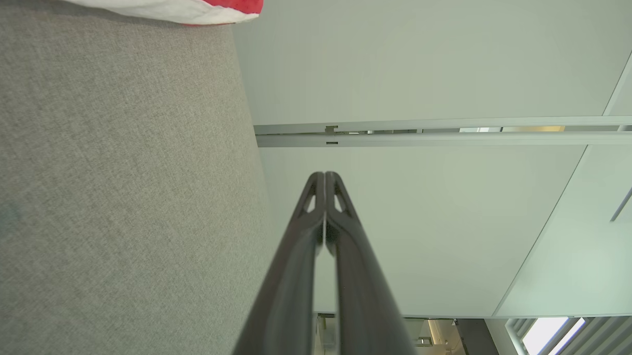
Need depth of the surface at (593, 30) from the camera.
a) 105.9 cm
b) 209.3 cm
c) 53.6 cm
c
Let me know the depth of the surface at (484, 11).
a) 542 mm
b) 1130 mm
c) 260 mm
a
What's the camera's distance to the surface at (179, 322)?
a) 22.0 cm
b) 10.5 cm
a
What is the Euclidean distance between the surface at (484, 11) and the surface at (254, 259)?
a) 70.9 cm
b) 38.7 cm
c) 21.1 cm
a
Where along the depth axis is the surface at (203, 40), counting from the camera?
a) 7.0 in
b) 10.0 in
b
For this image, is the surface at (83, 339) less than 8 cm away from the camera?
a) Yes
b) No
b
